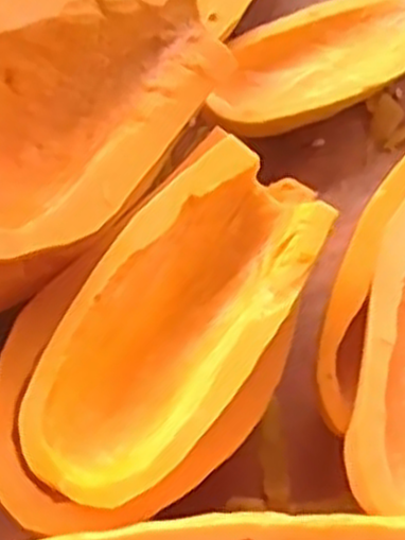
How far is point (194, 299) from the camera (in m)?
0.421
